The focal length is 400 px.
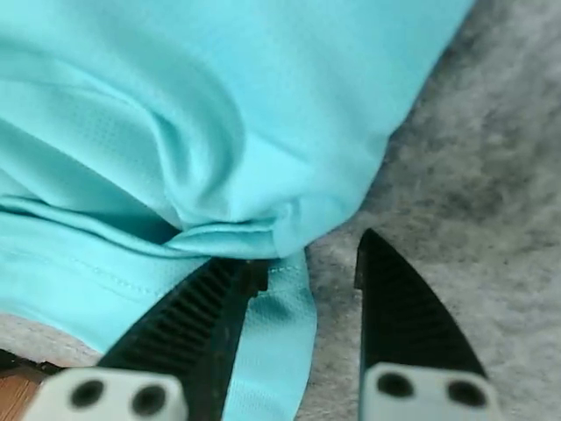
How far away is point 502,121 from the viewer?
3.15 inches

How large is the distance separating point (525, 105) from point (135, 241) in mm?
111

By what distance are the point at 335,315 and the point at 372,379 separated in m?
0.07

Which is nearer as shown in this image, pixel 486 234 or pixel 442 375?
pixel 442 375

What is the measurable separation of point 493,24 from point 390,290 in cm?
6.1

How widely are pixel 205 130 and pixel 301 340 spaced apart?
0.294ft

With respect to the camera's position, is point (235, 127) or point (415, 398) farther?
point (235, 127)

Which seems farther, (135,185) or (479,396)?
(135,185)

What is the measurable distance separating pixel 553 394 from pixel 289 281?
0.11m

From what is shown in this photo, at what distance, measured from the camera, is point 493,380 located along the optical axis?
0.15m

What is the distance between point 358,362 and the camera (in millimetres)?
169

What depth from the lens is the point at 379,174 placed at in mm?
98

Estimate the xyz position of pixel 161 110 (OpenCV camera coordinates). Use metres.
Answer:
(-0.028, -0.023, 0.097)

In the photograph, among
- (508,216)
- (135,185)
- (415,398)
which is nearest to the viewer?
(415,398)

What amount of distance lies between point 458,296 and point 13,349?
0.28 m

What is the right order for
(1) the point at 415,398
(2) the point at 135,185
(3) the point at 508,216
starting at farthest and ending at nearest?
(2) the point at 135,185 → (3) the point at 508,216 → (1) the point at 415,398

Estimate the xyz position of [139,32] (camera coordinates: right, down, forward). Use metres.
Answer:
(-0.030, -0.038, 0.088)

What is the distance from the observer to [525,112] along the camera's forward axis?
0.254 ft

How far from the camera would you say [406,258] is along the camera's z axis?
116 millimetres

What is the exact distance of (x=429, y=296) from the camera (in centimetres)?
9.6

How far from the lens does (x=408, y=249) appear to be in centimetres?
11.3

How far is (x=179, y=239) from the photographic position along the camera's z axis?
0.398 feet

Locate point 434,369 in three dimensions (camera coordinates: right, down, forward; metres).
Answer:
(0.031, 0.032, 0.078)
